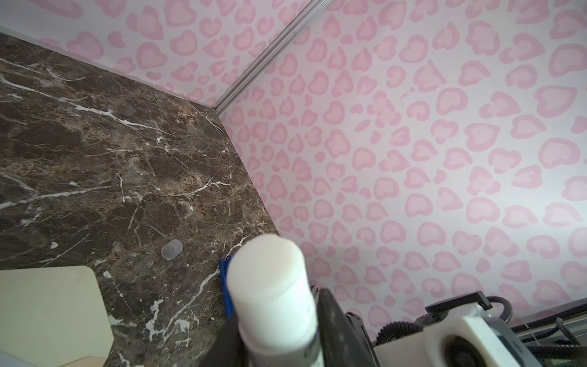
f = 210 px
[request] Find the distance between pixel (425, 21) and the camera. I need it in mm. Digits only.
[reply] 569
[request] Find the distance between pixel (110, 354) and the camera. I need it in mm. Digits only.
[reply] 249
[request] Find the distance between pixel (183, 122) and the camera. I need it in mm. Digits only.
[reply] 584
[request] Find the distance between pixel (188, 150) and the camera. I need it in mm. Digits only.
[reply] 543
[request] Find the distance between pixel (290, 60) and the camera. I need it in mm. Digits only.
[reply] 715
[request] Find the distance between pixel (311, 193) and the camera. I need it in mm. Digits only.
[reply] 723
